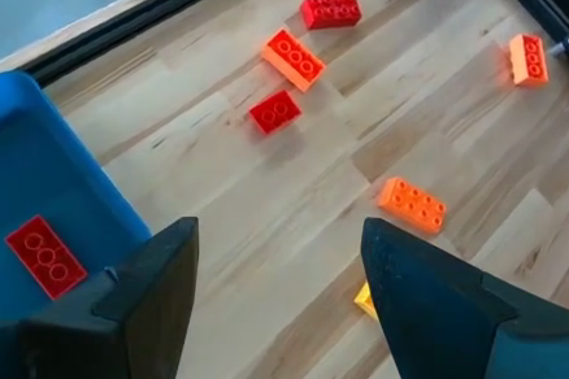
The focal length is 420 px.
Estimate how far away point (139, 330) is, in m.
0.060
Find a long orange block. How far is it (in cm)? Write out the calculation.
Location: (407, 201)
Edges: (383, 189), (444, 222)
Apparent size = √((444 − 383)² + (222 − 189)²) = 69 px
Real size ≈ 7.2 cm
Depth = focal length × real size ÷ apparent size = 420 × 7.2 ÷ 69 = 43.8 cm
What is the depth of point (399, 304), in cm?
8.8
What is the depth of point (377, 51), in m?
0.503
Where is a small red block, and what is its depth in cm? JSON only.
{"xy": [57, 271], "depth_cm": 33.7}
